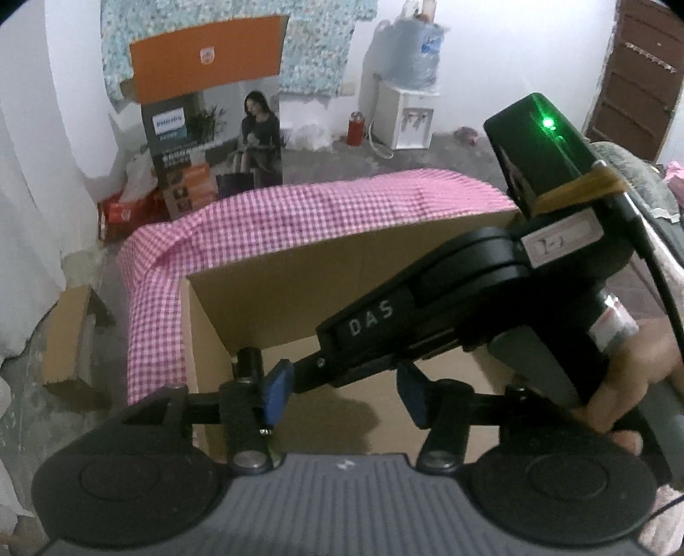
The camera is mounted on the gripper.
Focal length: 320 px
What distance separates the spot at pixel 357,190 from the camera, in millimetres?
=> Looking through the camera, the spot at pixel 357,190 is about 451 millimetres away.
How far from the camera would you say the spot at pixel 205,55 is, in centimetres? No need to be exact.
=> Looking through the camera, the spot at pixel 205,55 is about 68 centimetres away.
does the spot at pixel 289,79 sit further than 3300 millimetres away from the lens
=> No
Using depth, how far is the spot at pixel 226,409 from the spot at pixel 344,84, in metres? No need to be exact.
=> Measured in 3D, the distance from the spot at pixel 226,409 to the spot at pixel 344,84 is 1.81 metres.
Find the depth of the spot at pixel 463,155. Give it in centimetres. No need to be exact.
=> The spot at pixel 463,155 is at a depth of 166 centimetres.
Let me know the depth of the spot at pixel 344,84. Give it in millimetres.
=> From the viewpoint of this photo, the spot at pixel 344,84 is 1470 millimetres away.
